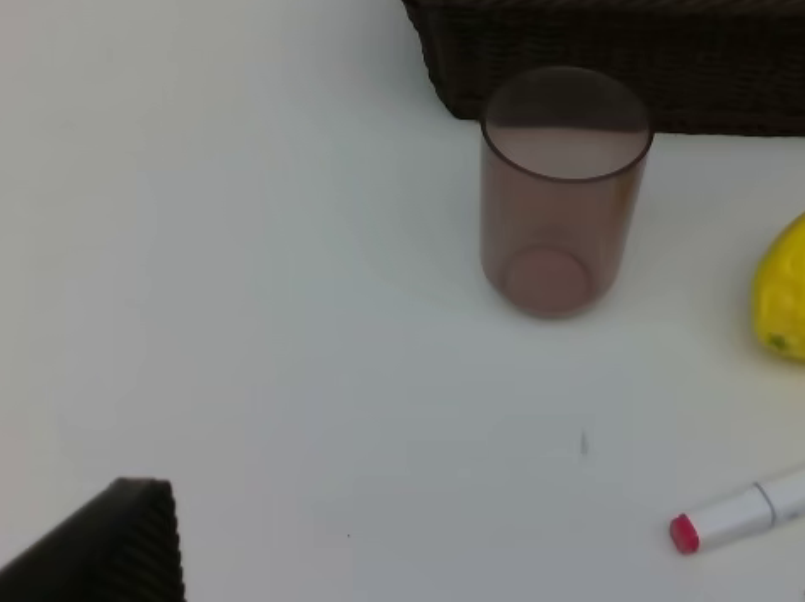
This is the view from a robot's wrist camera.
To move the brownish cup closer to the middle of the picture, which way would it have to go, left or right?
A: right
B: left
B
For a narrow frame that holds only half the photo, left or right, which half should go in so the part of the deep dark basket at (680, 34) is included?
A: left
B: right
B
If a crop mistakenly cut the brownish cup out of the photo, which half was removed, left or right?
A: right
B: left
A
